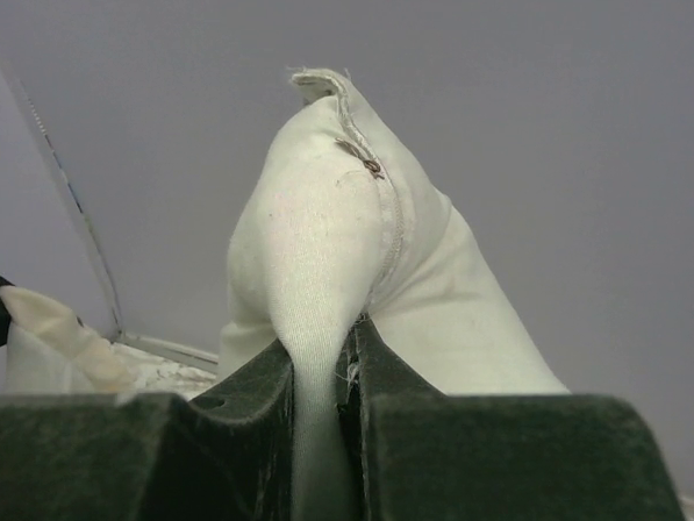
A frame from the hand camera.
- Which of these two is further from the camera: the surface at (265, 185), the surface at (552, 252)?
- the surface at (552, 252)
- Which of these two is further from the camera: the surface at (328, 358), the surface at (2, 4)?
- the surface at (2, 4)
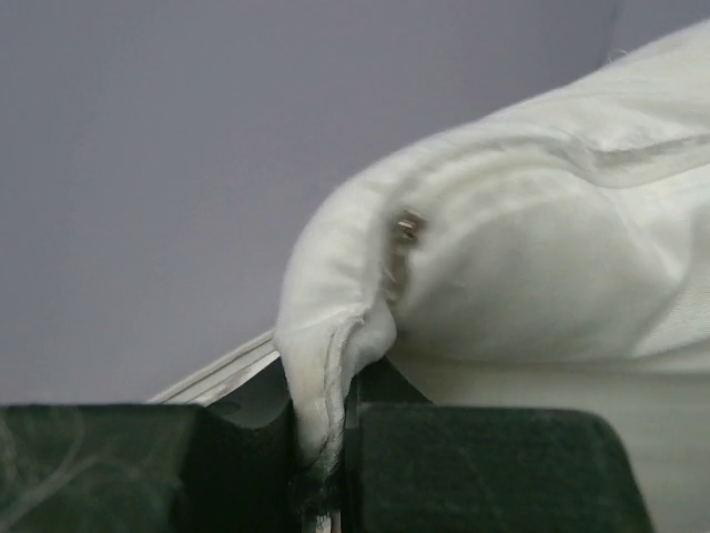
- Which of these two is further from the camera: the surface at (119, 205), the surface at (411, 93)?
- the surface at (411, 93)
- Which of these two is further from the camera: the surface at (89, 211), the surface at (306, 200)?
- the surface at (306, 200)
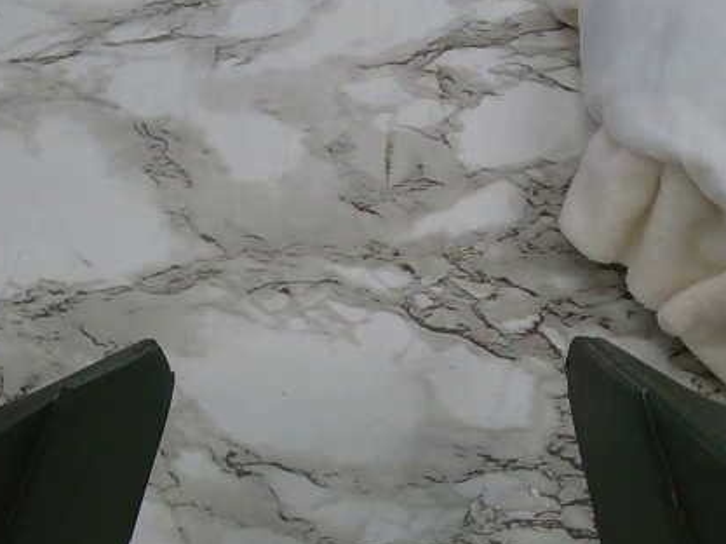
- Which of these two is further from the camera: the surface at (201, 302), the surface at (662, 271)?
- the surface at (201, 302)
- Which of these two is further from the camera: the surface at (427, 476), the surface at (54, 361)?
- the surface at (54, 361)
